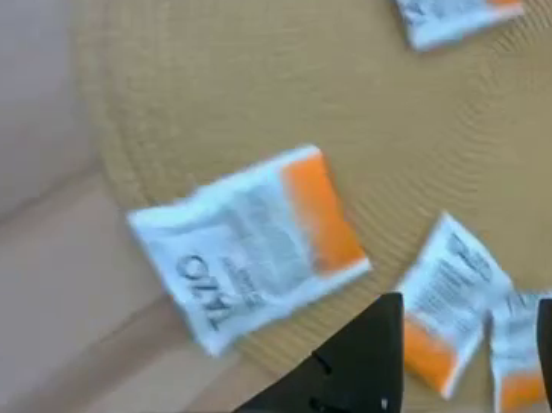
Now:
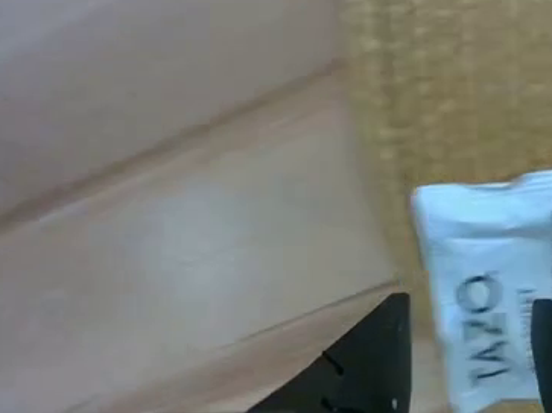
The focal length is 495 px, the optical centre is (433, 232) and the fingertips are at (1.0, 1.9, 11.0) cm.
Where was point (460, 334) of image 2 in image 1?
[191, 297]
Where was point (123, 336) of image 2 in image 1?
out of view
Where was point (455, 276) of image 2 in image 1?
[172, 259]
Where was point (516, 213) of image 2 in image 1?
[200, 212]
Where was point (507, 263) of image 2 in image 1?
[203, 243]
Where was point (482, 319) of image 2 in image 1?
[204, 283]
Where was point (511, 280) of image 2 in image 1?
[210, 252]
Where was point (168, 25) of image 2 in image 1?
out of view
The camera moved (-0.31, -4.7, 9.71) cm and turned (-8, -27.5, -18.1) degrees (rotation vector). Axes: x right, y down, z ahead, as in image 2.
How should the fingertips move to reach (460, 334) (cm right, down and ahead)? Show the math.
In image 1: (191, 297)
Lens distortion: small
Corrected for the turn = (191, 297) rotated by (8, 27.5, 18.1) degrees = (446, 190)
Shift in y = 190 − 334 = -144 px
Pixels from centre = 190 − 232 = -42 px
Depth = (focal length × move down − pixels from centre × move ahead) ÷ shift = (495 × (-4.7) − (-42) × 9.71) ÷ (-144) = (-2326.5 − (-407.82)) ÷ (-144) = -1918.68 ÷ (-144) = 13.3 cm
Right of the camera = (x − centre x) × depth ÷ focal length = (460 − 433) × 13.3 ÷ 495 = 0.7 cm
Down from the camera = (y − centre y) × depth ÷ focal length = (334 − 232) × 13.3 ÷ 495 = 2.7 cm
Offset = (right, down, depth) − fingertips = (0.7, 2.7, 13.3) − (1.0, 1.9, 11.0) = (-0.3, 0.8, 2.3) cm
Between the fingers? no
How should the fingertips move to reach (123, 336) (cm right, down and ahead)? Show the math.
In image 1: out of view, so can't triangulate
Estimated depth ≈ 13.4 cm
Right of the camera = (x − centre x) × depth ÷ focal length = (123 − 433) × 13.4 ÷ 495 = -8.4 cm
Down from the camera = (y − centre y) × depth ÷ focal length = (336 − 232) × 13.4 ÷ 495 = 2.8 cm
Offset = (right, down, depth) − fingertips = (-8.4, 2.8, 13.4) − (1.0, 1.9, 11.0) = (-9.4, 0.9, 2.4) cm
Between the fingers? no
